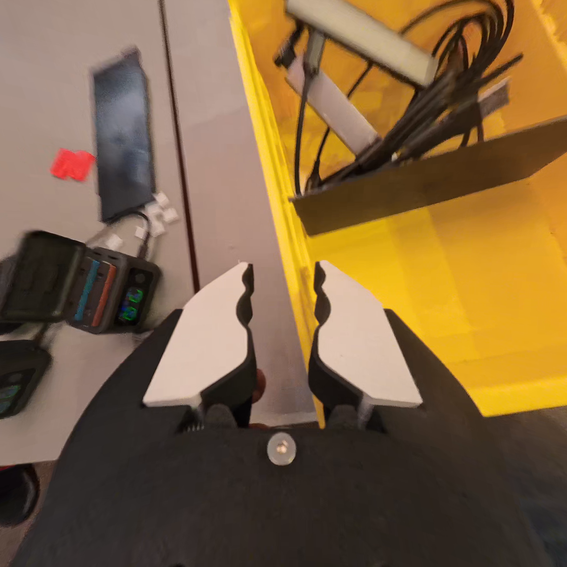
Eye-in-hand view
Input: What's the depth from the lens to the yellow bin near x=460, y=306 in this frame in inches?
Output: 7 in.
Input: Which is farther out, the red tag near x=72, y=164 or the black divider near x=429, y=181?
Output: The red tag.
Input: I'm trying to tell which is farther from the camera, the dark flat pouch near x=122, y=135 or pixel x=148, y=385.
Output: The dark flat pouch near x=122, y=135.
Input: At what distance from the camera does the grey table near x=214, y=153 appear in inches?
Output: 10 in.
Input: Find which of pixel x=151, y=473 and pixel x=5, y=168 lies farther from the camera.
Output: Pixel x=5, y=168.
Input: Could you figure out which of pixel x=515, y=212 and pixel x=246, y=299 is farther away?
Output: Pixel x=515, y=212.
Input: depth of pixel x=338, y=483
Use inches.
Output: 2 in.
